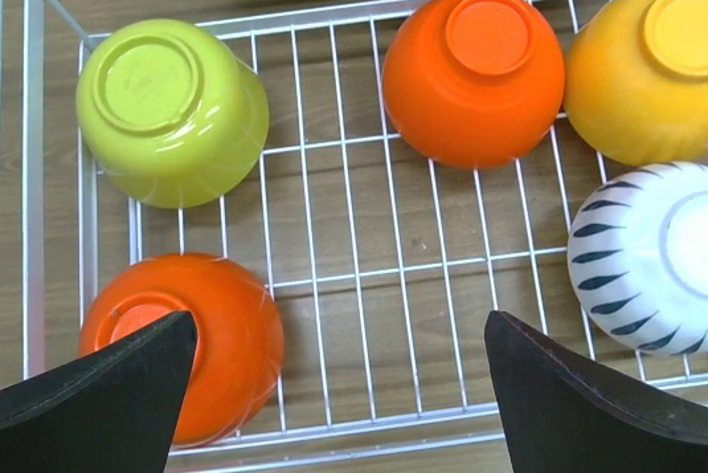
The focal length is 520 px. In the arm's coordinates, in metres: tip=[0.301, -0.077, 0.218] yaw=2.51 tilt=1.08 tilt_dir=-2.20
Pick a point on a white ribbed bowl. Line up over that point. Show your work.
White ribbed bowl: pixel (672, 256)
Spot straight below the gripper: (351, 350)
Error right in the picture ≈ 0.162 m
Error up in the picture ≈ 0.043 m
Picture right, in the arm's axes = (cos(yaw), sin(yaw)) = (cos(2.51), sin(2.51)) = (-0.807, 0.590)
Picture up, in the arm's axes = (-sin(yaw), cos(yaw)) = (-0.590, -0.807)
Move = error right × picture right + error up × picture up = 0.162 × (-0.807, 0.590) + 0.043 × (-0.590, -0.807) = (-0.156, 0.061) m
Goal = tip + move = (0.301, -0.077) + (-0.156, 0.061) = (0.145, -0.016) m
Distance to move = √((-0.156)² + 0.061²) = 0.168 m
Lined up to begin with (within 0.02 m)? 0.168 ≥ 0.02, so no
